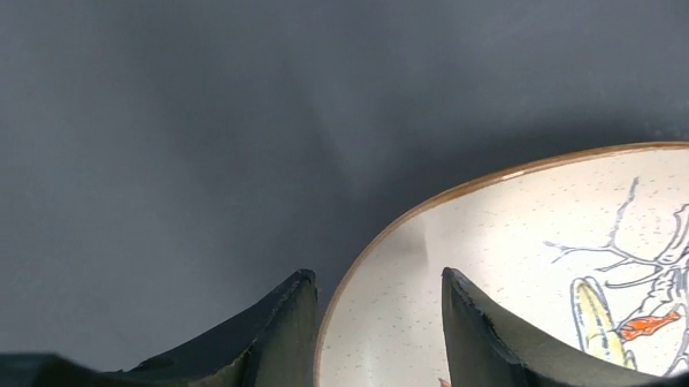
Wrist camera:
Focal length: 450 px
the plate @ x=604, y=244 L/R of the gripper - right
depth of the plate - 6.3 in
